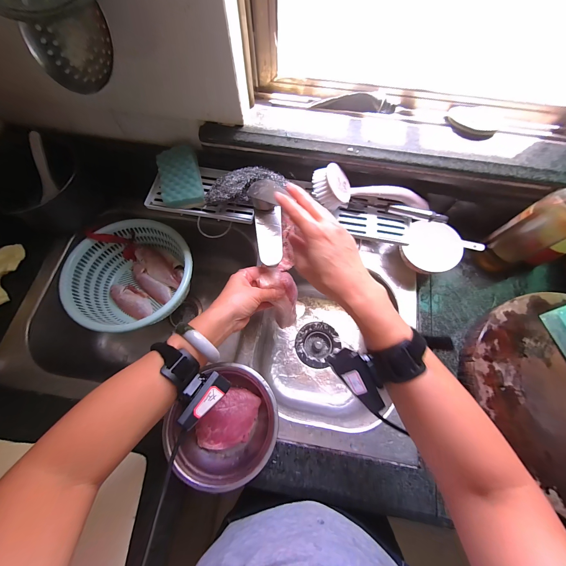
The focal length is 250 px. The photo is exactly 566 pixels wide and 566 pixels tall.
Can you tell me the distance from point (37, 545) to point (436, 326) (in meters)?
0.558

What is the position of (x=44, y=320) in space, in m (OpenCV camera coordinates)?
(-0.479, 0.075, 0.511)

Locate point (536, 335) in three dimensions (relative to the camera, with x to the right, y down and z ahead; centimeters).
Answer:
(43.4, 8.9, 43.5)

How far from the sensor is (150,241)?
1.992ft

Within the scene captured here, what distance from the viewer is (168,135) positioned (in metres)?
0.480

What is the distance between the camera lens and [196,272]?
734 millimetres

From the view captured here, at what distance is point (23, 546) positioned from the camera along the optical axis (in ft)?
0.565

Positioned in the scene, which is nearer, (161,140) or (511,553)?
(511,553)

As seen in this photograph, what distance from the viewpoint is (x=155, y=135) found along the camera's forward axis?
480 mm

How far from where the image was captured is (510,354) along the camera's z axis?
0.422m

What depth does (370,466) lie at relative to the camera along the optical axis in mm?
404

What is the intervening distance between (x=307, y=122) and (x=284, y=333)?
17.46 inches

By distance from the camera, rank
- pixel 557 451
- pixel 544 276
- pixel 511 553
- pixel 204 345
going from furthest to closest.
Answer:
pixel 544 276
pixel 557 451
pixel 204 345
pixel 511 553

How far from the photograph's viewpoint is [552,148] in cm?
42.2

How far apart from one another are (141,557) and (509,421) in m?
0.583

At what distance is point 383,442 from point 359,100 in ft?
1.882

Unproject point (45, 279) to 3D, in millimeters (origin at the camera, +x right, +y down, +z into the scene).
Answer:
(-480, -8, 515)

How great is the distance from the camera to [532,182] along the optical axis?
41.0 centimetres

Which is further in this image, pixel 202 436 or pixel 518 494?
pixel 202 436

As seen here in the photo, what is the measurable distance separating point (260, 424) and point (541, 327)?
19.98 inches

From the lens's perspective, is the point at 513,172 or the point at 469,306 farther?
the point at 469,306

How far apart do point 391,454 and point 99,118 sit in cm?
76.7

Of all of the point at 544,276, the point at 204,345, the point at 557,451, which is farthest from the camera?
the point at 544,276
